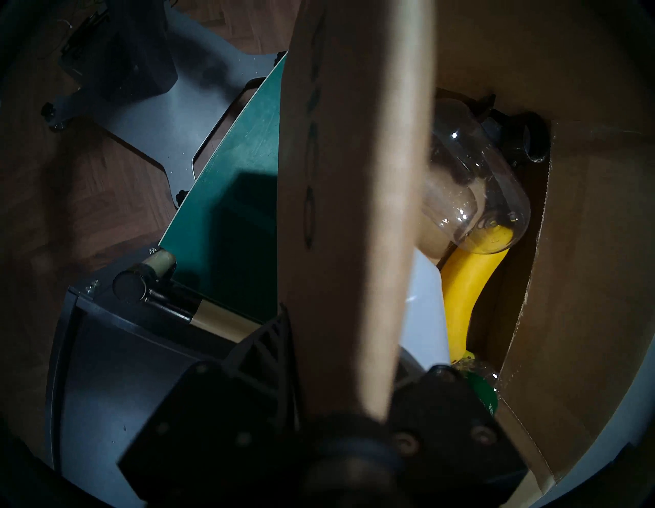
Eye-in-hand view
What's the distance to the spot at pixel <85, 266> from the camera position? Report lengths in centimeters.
Approx. 87.8 centimeters.
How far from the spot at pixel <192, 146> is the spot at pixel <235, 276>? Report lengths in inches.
Approx. 30.5 inches.
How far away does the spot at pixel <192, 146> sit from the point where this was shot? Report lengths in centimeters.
Approx. 88.2 centimeters.
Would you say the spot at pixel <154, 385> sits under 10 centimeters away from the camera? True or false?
False.
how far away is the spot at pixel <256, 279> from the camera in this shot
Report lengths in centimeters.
Approx. 36.6 centimeters.
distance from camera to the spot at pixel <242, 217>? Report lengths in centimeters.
Approx. 34.3 centimeters.
